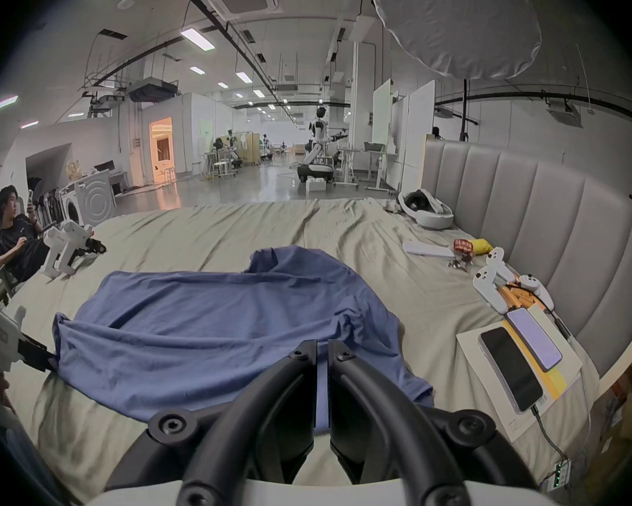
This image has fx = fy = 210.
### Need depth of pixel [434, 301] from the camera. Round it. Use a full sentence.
The camera depth at pixel [434, 301] is 0.35 m.

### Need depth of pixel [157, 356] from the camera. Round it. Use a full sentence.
The camera depth at pixel [157, 356] is 0.23 m.

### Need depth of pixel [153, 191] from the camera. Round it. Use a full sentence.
The camera depth at pixel [153, 191] is 4.39 m.

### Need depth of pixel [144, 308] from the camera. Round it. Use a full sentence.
The camera depth at pixel [144, 308] is 0.31 m.

